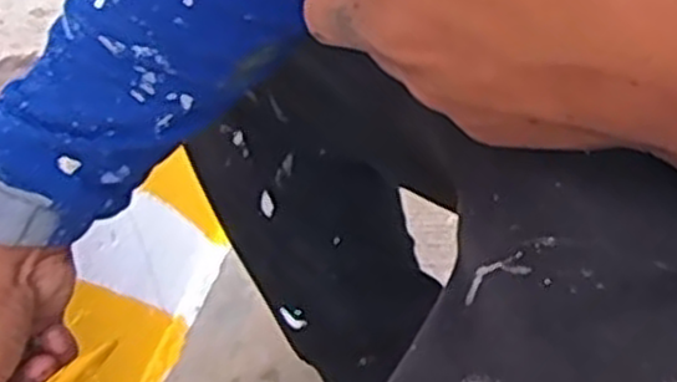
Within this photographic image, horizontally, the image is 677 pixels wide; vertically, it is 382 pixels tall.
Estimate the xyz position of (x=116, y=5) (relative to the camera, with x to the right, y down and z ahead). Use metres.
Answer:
(-0.094, -0.079, 0.381)

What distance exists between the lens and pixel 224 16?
38.3 cm

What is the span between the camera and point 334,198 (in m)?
0.551

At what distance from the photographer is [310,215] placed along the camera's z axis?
21.73 inches

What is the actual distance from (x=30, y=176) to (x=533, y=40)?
265mm

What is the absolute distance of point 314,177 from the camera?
549 mm

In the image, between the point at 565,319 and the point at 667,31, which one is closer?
the point at 565,319

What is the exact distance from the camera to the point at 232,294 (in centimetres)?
91.4

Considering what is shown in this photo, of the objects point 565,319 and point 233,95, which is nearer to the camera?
point 565,319

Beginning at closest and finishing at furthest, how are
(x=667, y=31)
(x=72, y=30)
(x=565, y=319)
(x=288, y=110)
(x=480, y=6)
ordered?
(x=565, y=319) < (x=667, y=31) < (x=480, y=6) < (x=72, y=30) < (x=288, y=110)

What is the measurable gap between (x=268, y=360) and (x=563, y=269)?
63.8cm

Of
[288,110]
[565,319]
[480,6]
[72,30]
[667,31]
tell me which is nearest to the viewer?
[565,319]

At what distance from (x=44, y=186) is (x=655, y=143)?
0.284 m

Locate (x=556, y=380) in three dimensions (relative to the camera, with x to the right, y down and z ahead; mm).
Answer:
(39, 33, 150)

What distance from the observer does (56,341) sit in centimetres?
46.8

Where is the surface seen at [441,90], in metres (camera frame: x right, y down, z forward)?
(0.029, -0.028, 0.244)

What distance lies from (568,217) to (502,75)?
41 millimetres

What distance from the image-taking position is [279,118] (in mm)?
543

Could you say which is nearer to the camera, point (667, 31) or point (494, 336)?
point (494, 336)

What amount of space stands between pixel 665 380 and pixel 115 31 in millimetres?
299

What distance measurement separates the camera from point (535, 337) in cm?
16.7

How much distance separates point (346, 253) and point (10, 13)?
72.2cm

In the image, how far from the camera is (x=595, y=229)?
212 mm
